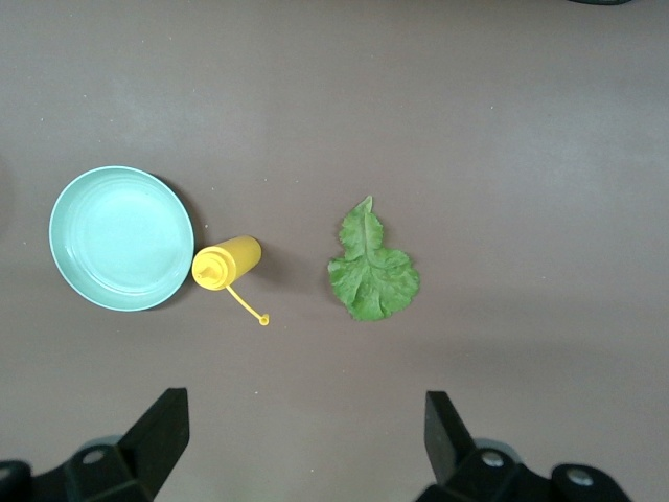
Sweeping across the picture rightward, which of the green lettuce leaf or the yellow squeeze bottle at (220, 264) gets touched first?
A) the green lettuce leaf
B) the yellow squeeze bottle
B)
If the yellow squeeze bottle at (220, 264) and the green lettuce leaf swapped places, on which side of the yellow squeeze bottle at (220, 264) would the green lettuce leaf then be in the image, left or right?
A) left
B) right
A)
